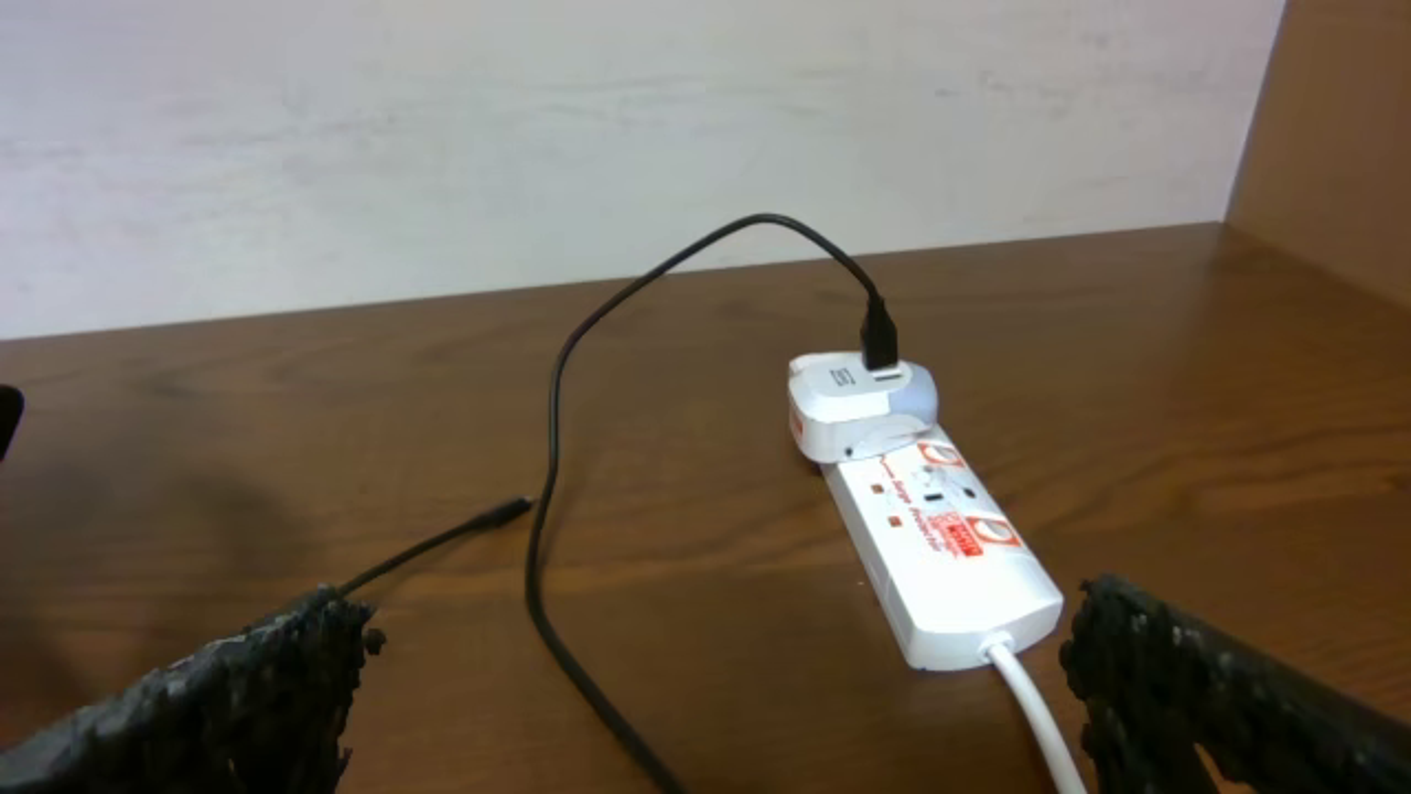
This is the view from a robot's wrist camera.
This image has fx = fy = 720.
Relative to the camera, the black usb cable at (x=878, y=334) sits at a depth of 35 cm.
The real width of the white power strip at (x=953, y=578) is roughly 6 cm.
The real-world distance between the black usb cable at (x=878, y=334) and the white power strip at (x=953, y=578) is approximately 12 cm.
